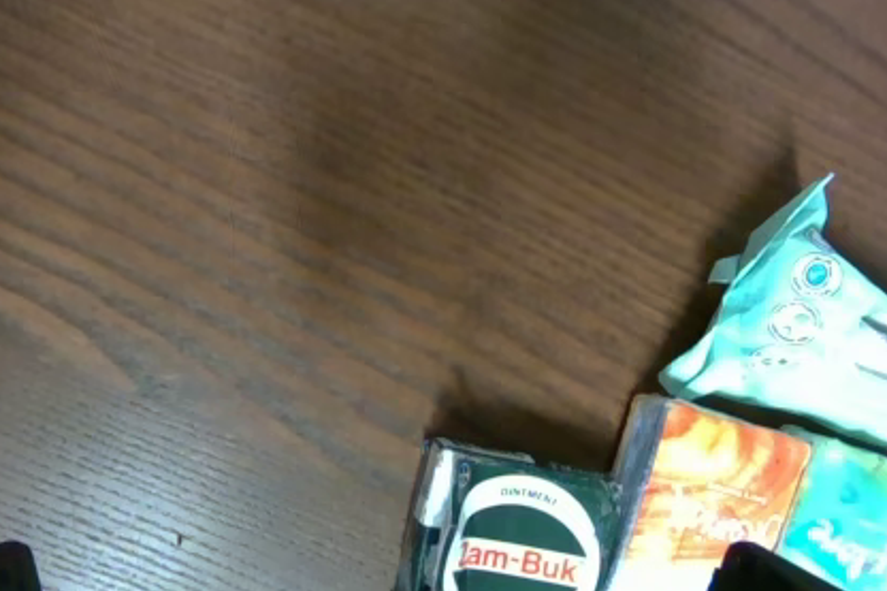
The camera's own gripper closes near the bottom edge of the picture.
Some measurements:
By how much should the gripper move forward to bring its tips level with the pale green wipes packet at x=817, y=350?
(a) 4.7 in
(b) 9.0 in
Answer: a
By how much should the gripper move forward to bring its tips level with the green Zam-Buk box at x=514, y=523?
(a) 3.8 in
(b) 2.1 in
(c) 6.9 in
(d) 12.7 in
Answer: a
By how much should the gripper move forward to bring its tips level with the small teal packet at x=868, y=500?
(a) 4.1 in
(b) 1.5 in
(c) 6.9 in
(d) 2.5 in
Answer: a
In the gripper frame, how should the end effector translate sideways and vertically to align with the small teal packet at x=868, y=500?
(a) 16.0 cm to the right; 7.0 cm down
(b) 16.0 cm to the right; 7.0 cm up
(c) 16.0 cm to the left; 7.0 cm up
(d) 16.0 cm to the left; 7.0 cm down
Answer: a
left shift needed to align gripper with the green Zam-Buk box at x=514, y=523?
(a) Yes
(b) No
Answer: b
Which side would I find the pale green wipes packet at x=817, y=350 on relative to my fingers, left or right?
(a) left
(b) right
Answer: b
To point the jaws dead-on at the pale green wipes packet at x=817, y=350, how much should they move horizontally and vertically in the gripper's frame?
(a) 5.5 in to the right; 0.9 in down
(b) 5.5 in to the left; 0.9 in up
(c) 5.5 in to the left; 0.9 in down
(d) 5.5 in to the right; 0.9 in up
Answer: a
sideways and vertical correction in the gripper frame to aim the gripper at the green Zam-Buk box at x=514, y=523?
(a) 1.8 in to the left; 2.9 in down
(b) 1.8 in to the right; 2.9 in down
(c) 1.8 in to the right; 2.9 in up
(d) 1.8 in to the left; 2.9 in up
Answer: b
